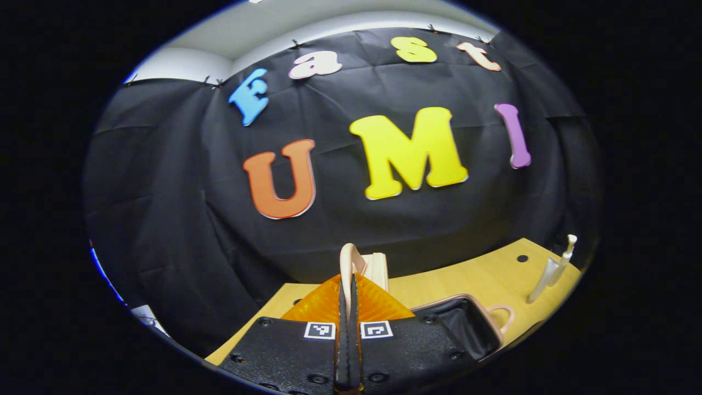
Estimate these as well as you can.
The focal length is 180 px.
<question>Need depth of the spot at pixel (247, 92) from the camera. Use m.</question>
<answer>0.57 metres from the camera.</answer>
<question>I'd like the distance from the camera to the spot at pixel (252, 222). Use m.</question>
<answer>Roughly 0.62 metres.</answer>
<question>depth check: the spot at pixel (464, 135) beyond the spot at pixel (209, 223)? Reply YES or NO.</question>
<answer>NO</answer>
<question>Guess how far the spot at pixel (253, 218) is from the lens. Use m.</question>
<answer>Looks like 0.62 metres.</answer>
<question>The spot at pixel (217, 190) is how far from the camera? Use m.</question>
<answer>Somewhere near 0.57 metres.</answer>
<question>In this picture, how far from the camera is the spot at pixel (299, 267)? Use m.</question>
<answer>It's 0.63 metres away.</answer>
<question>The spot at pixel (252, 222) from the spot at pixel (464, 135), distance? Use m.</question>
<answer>Estimated: 0.88 metres.</answer>
